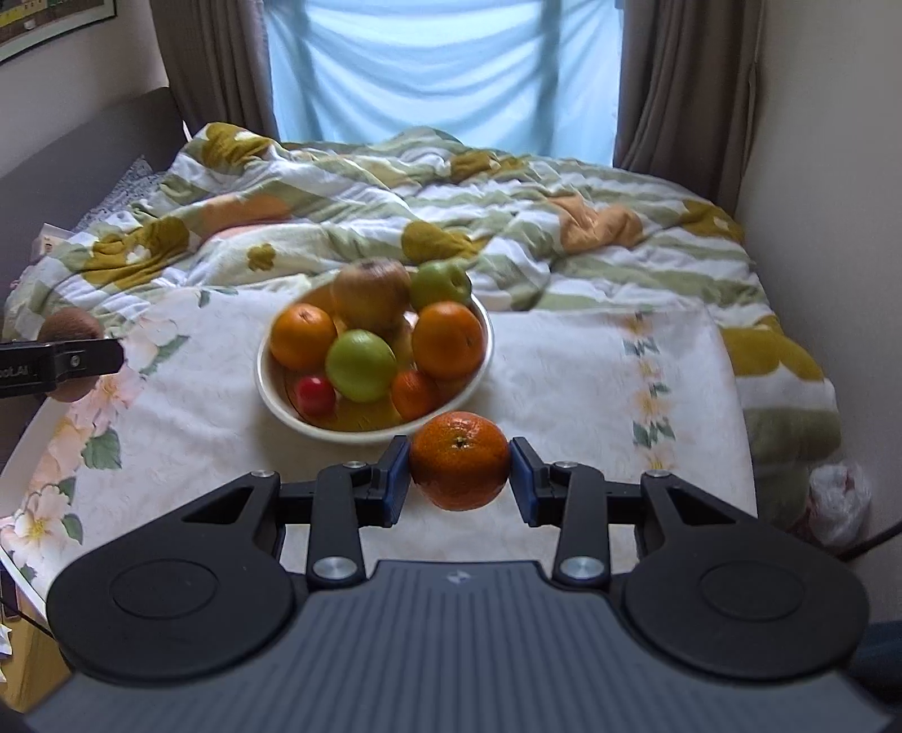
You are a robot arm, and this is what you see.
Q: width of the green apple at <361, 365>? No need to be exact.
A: ~51 millimeters.
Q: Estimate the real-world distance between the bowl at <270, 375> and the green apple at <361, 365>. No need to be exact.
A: ~87 millimeters.
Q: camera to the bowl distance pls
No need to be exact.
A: ~317 millimeters.
